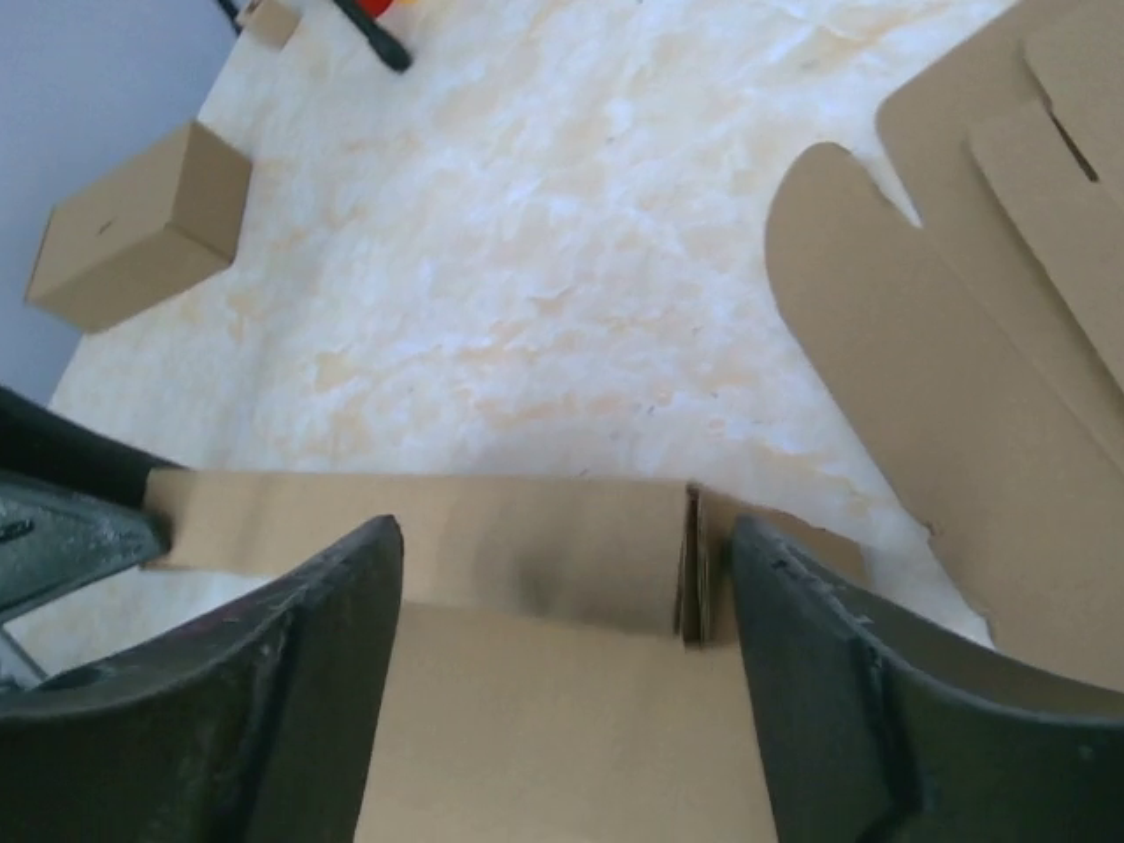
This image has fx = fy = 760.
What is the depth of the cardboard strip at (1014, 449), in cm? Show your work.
True span ≈ 5.6 cm
Edges: (928, 522), (1065, 406)
Span in the image = √((1065 − 928)² + (522 − 406)²) = 180 px
Distance from the camera = focal length × true span / span in the image = 760 × 5.6 / 180 = 23.6 cm
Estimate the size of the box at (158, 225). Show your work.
True span ≈ 19.7 cm
Edges: (33, 305), (250, 167)
Span in the image = √((250 − 33)² + (305 − 167)²) = 257 px
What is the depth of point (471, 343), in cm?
38.7
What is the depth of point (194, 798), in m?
0.07
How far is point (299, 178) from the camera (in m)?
0.53
